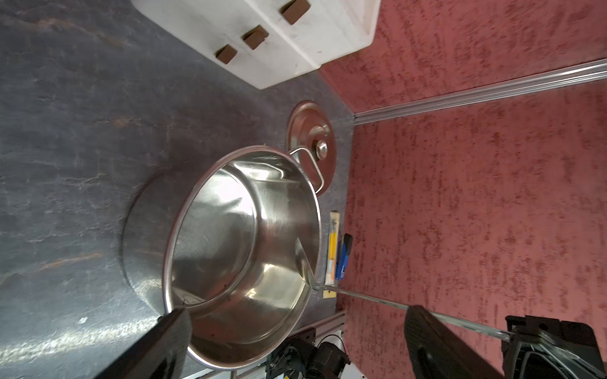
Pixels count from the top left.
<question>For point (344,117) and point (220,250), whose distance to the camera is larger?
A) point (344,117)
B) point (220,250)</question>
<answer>A</answer>
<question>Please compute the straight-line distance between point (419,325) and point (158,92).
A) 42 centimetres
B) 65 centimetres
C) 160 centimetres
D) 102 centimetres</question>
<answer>A</answer>
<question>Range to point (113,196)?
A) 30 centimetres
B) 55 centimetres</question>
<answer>A</answer>
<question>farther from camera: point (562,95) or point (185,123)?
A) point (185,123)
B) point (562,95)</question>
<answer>B</answer>
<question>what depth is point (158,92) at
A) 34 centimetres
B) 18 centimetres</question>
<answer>A</answer>
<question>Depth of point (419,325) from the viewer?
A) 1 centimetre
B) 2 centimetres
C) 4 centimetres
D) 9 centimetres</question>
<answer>D</answer>
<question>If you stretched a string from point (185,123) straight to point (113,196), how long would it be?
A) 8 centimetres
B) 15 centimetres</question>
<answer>B</answer>
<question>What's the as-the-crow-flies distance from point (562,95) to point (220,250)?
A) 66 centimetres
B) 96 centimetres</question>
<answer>B</answer>
